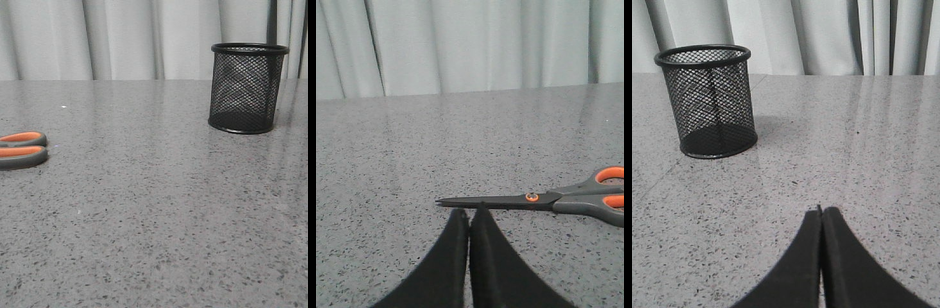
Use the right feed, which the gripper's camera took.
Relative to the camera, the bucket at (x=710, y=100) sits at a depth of 11.8 in.
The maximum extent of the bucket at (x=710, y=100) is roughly 5.0 in.
